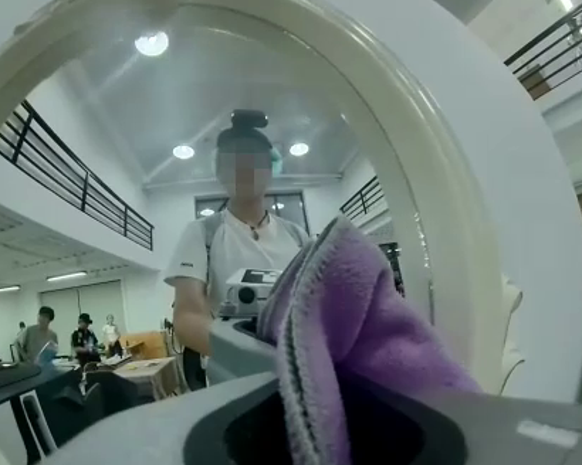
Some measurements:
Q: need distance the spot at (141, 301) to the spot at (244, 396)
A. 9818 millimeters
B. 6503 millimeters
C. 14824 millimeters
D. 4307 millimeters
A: B
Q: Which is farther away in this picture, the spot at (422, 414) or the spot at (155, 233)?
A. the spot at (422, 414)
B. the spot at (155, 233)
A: B
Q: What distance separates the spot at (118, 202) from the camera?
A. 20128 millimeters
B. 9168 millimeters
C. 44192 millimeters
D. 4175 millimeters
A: D
